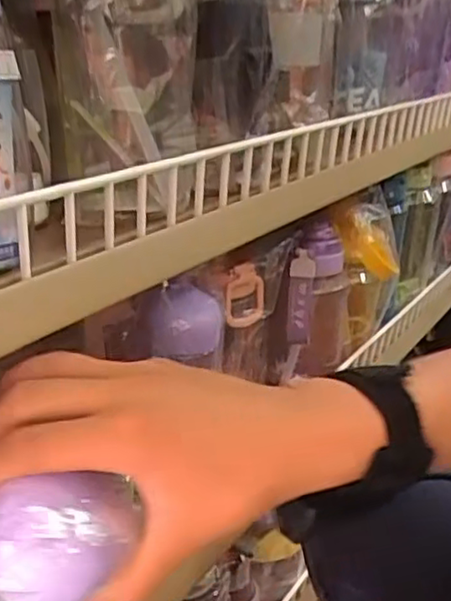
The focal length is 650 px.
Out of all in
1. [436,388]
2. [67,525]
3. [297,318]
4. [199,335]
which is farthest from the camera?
[297,318]

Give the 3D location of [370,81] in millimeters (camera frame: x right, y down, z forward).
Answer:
(174, -260, 856)

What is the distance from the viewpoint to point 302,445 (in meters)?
0.291

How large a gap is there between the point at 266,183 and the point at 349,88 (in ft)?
1.167

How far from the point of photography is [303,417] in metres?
0.295

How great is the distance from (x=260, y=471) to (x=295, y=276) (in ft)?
1.568

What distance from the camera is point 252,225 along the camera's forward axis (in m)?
0.513

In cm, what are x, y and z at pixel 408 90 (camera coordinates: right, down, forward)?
(23.9, -27.0, 93.2)

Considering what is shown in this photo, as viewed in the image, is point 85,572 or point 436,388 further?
point 436,388

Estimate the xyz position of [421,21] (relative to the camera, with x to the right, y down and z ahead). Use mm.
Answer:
(241, -342, 897)

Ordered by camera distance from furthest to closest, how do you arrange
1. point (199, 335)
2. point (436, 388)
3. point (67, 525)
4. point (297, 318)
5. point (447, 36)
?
1. point (447, 36)
2. point (297, 318)
3. point (199, 335)
4. point (436, 388)
5. point (67, 525)

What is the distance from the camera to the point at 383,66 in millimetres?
881

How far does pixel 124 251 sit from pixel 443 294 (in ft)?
2.888

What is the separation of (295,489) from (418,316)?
0.792m

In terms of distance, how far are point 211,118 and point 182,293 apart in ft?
0.431

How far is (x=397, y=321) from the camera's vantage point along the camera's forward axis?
971 millimetres

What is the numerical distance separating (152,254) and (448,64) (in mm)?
746

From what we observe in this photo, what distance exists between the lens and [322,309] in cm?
76.8

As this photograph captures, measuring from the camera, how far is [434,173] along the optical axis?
1047mm

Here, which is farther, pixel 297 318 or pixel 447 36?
pixel 447 36

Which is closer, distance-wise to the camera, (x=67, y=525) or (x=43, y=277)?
(x=67, y=525)

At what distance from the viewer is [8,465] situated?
0.260 m

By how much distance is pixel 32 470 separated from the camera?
0.261 m
